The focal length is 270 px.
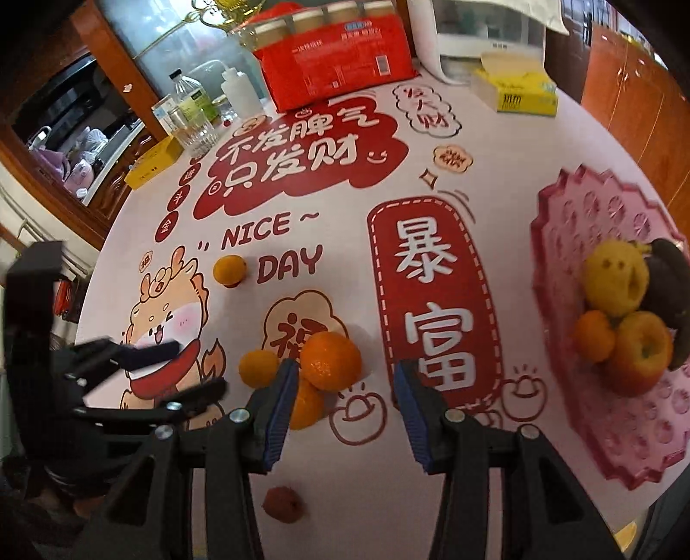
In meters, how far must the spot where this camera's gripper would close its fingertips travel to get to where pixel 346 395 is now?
0.074

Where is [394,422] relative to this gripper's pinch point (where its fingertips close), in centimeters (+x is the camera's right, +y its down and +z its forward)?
(3.4, 5.6, 4.6)

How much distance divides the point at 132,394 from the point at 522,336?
1.415ft

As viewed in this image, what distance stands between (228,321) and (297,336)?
80 millimetres

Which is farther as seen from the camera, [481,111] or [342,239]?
[481,111]

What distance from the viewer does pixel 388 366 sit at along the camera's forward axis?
7.61 inches

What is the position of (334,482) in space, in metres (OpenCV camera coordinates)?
(-0.009, 0.142, 0.165)

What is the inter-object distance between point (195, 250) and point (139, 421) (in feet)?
0.845

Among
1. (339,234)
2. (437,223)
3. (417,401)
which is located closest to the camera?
(417,401)

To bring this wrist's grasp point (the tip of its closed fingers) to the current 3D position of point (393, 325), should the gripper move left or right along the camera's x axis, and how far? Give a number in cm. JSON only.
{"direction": "right", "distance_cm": 3.6}

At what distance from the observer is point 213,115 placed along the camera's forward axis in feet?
1.488

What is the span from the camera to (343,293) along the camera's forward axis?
22.7cm

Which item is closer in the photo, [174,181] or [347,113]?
[347,113]

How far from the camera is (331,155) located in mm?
312

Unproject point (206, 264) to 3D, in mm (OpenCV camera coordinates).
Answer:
(-167, -39, 285)

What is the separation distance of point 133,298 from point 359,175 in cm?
36.8

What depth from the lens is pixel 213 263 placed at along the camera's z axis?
0.282 m

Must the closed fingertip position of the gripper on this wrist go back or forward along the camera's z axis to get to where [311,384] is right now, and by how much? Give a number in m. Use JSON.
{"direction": "forward", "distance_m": 0.045}

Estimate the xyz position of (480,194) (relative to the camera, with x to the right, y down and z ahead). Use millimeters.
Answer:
(141, -107, 236)

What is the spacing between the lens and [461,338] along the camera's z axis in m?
0.188

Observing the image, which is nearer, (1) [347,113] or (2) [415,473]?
(2) [415,473]

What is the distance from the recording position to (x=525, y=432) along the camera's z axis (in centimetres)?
6.3

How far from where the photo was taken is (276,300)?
240 millimetres

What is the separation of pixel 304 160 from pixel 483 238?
248 millimetres

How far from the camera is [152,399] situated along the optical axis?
22.9 cm

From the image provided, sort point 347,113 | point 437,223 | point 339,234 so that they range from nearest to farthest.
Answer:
point 437,223 < point 339,234 < point 347,113

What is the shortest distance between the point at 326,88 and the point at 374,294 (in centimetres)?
41.2
